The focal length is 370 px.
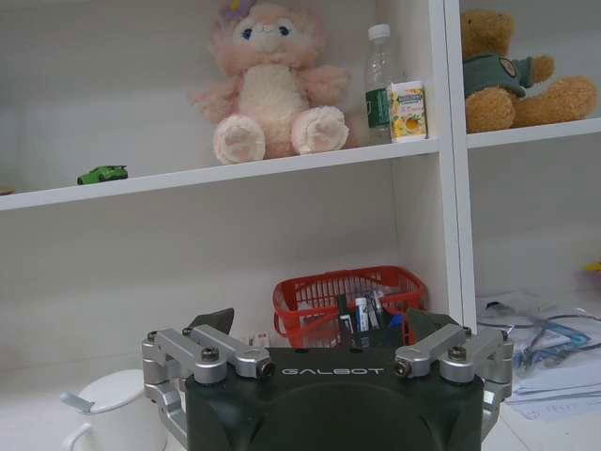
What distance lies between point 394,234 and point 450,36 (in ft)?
1.243

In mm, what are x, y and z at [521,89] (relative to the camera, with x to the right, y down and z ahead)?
(355, -228, 588)

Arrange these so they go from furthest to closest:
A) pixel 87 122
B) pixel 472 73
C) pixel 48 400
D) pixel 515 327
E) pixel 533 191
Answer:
1. pixel 533 191
2. pixel 87 122
3. pixel 48 400
4. pixel 472 73
5. pixel 515 327

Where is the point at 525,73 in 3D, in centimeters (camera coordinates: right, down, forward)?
(37.1, -26.1, 60.4)

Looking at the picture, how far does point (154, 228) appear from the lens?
28.49 inches

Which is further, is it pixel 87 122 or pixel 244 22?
pixel 87 122

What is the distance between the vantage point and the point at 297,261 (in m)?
0.744

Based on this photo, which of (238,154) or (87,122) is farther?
(87,122)

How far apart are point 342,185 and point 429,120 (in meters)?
0.250

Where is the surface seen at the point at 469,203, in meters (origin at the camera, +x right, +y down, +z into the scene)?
(0.226, -0.038, 0.495)

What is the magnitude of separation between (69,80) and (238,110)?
354 mm

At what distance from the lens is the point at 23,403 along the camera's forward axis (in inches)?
24.71

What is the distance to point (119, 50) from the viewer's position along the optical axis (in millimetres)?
666

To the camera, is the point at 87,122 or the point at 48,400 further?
the point at 87,122

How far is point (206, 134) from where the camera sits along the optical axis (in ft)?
2.280

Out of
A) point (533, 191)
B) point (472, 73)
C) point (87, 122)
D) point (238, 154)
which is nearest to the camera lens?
point (238, 154)

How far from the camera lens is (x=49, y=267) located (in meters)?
0.731

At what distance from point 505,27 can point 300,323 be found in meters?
0.565

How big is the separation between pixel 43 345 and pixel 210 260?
39.4 cm

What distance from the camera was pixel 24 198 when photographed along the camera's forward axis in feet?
1.543

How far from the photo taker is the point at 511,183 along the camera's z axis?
73.1cm

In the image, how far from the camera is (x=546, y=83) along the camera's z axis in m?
0.703

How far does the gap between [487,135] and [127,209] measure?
2.077 feet
